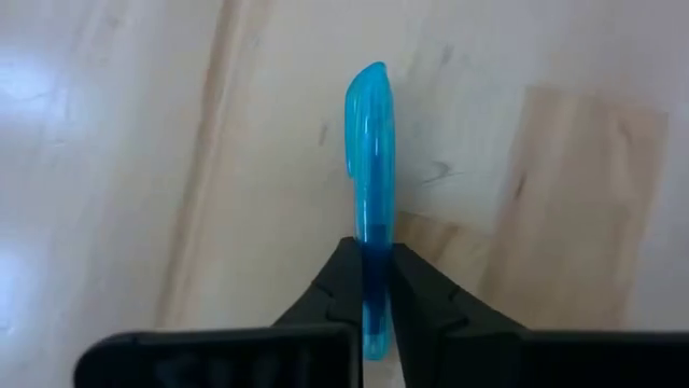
I wonder if the point at (468, 302) is further away from the camera than the point at (510, 23). (yes/no) no
What is the depth value of the point at (280, 139), in cm? about 10.9 centimetres
Estimate how far from the lens the point at (326, 89) is. Answer in cm. about 10.8 centimetres
depth of the point at (584, 85)
Answer in cm. about 10.0 centimetres
What's the camera depth reading for the point at (439, 56), in cm? about 10.4 centimetres
Quick check: how far is the point at (510, 23) from the point at (584, 85), in cm? about 2.8 centimetres
